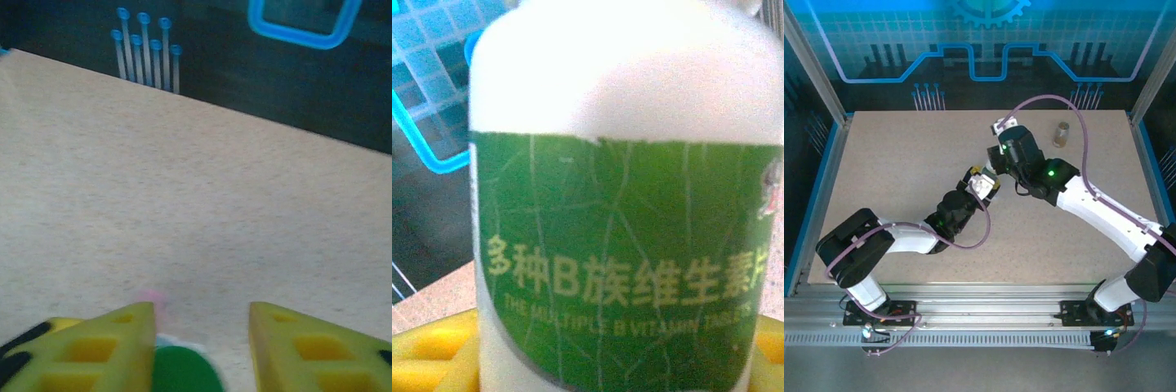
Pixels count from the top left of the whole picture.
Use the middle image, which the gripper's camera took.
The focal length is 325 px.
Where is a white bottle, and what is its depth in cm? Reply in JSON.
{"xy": [628, 207], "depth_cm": 4.4}
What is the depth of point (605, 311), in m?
0.05
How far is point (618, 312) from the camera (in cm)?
4.7
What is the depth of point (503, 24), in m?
0.05
